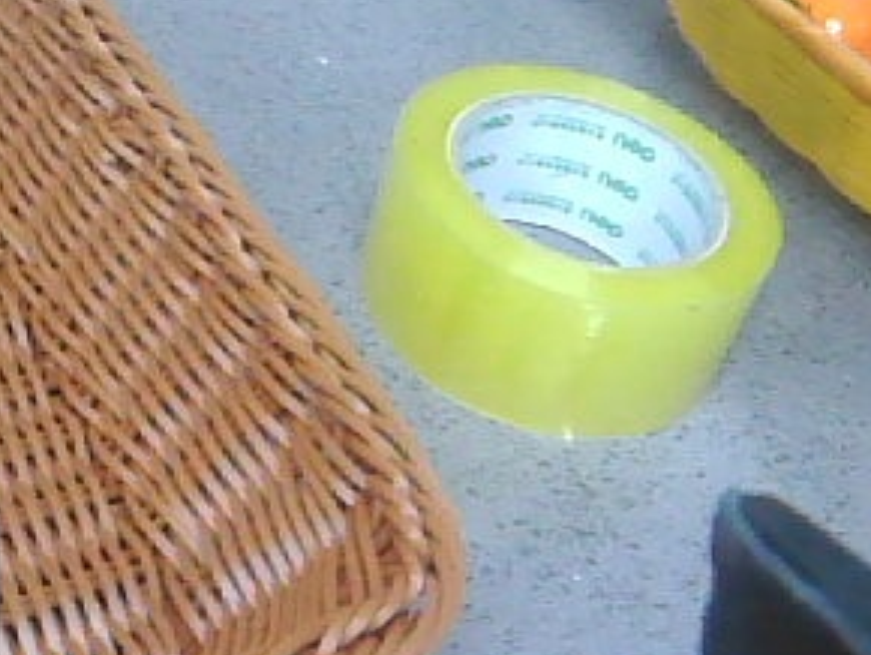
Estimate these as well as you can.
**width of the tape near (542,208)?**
About 4.0 in.

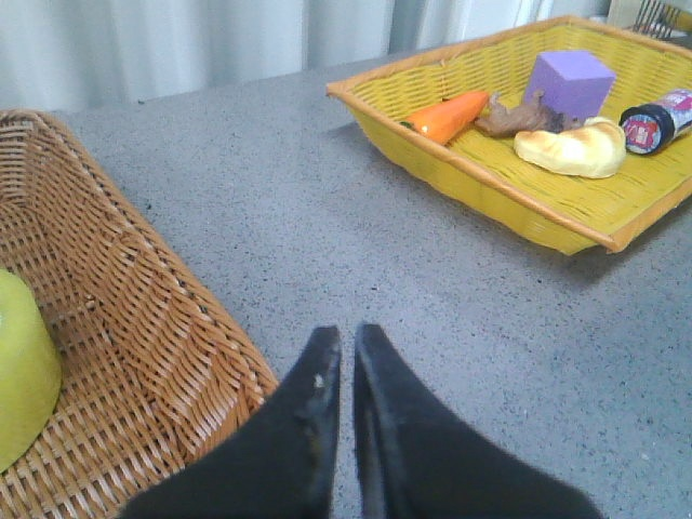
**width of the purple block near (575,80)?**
About 3.2 in.

